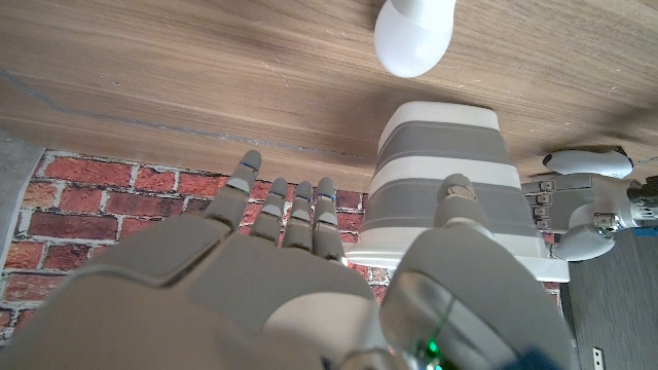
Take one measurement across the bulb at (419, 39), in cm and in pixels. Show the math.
True span ~ 5.6 cm
Opposite edges: (374, 39), (450, 39)
Span in the image = 450 - 374 = 76 px
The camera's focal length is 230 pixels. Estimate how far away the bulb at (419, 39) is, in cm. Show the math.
Distance from the camera = focal length * true span / span in the image = 230 * 5.6 / 76 = 16.9 cm
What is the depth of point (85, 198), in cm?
60.1
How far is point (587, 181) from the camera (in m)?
0.375
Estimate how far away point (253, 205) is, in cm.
69.4
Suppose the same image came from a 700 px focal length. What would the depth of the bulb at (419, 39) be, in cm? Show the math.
Distance from the camera = focal length * true span / span in the image = 700 * 5.6 / 76 = 51.6 cm
